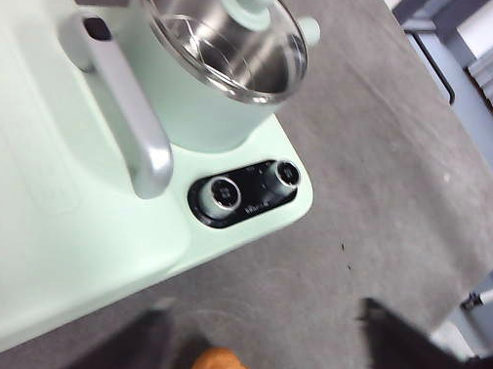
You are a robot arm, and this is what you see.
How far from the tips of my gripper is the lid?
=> 30 cm.
